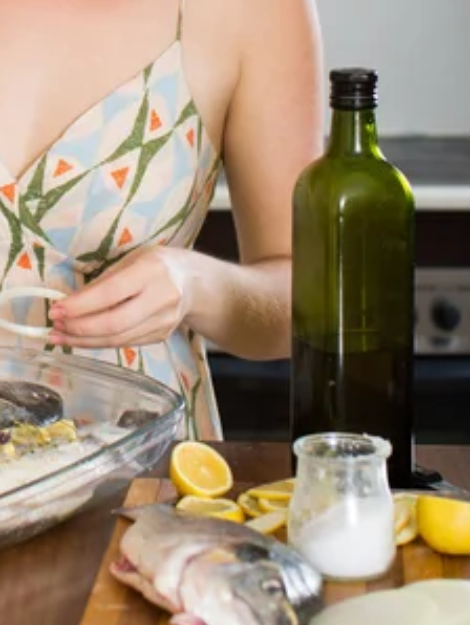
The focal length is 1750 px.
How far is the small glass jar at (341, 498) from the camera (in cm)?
101.8
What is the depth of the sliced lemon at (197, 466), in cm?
118.4
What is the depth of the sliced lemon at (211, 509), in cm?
112.2
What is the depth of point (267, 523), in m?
1.081
